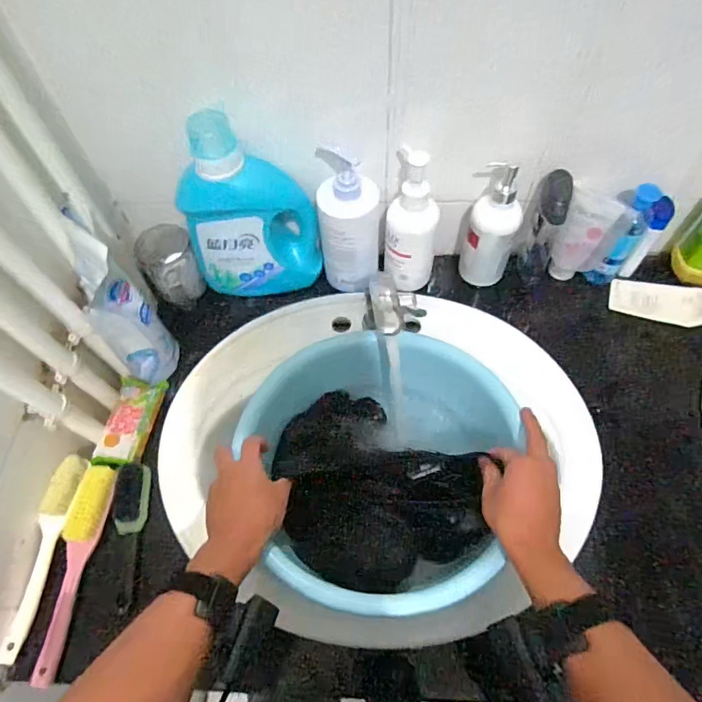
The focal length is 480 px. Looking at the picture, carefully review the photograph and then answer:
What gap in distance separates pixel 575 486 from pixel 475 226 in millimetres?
362

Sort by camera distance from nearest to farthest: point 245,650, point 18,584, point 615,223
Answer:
point 245,650
point 18,584
point 615,223

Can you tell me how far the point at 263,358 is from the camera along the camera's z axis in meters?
0.68

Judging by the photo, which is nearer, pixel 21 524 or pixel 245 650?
pixel 245 650

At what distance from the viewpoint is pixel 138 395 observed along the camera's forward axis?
0.65 m

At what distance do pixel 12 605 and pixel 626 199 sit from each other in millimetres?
883

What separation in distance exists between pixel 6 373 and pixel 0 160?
8.34 inches

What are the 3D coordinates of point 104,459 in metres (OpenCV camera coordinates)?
(-0.311, 0.137, 0.608)

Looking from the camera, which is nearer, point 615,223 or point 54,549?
point 54,549

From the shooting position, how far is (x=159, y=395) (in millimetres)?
654

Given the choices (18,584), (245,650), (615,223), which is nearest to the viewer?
(245,650)

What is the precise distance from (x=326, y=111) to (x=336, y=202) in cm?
11.2

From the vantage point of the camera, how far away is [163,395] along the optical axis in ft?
2.16

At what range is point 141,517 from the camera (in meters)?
0.59

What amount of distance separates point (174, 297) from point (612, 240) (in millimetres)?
620

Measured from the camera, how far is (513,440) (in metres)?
0.55

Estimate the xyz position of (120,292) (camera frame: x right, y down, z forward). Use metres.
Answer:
(-0.276, -0.070, 0.576)

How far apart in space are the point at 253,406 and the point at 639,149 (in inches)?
22.83

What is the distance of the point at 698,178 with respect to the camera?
629 millimetres

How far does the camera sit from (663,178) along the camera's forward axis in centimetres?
62.9

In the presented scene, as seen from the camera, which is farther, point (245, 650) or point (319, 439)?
point (319, 439)

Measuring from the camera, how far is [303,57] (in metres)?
0.58

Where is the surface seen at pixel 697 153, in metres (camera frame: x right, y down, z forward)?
(0.434, -0.247, 0.603)
